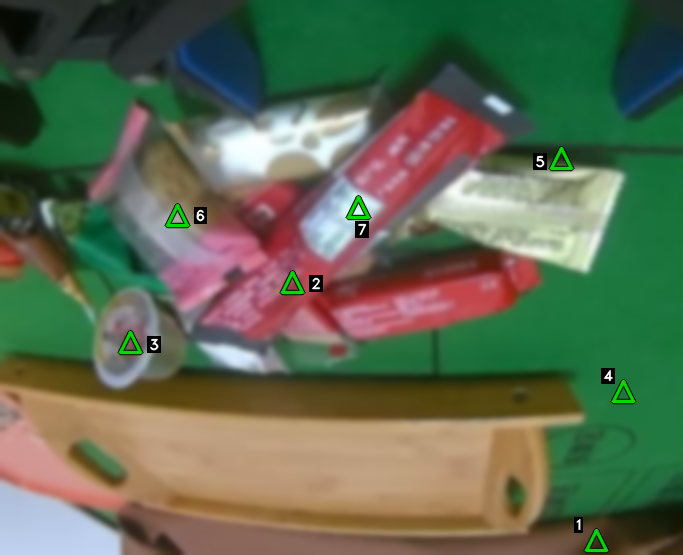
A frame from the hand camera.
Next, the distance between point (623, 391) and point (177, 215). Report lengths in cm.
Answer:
~25.7 centimeters
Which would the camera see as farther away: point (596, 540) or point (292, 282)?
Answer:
That's point (596, 540).
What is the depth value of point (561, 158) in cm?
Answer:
It's about 16.5 centimeters away.
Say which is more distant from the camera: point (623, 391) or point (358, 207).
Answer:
Point (623, 391) is further.
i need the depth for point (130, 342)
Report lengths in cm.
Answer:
Close to 24.2 centimeters.
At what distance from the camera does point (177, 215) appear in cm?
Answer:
It's about 17.5 centimeters away.
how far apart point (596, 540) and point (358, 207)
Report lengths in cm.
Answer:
Around 49.8 centimeters, point to point.
